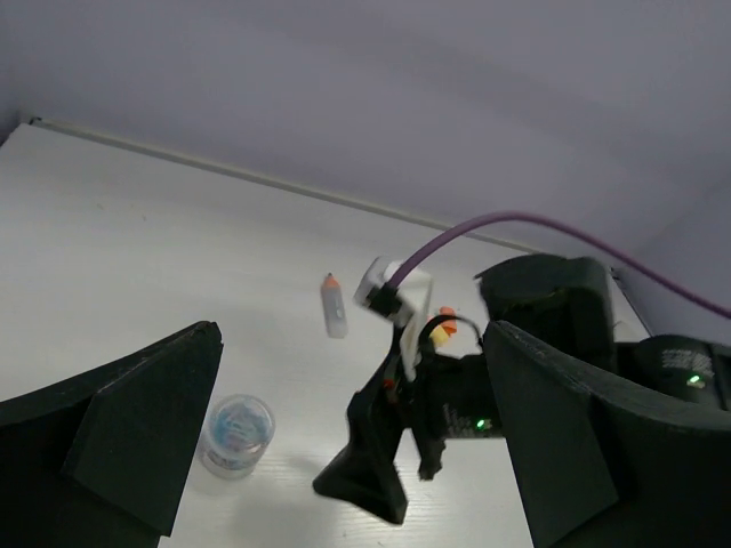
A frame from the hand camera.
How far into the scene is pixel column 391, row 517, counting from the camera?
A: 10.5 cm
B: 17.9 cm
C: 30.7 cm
C

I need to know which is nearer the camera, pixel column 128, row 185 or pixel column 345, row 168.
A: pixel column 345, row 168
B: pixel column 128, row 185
B

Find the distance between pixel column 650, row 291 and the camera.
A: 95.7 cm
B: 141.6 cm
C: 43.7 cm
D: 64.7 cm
A

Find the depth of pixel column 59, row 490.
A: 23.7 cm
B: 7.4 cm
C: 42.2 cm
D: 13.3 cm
B

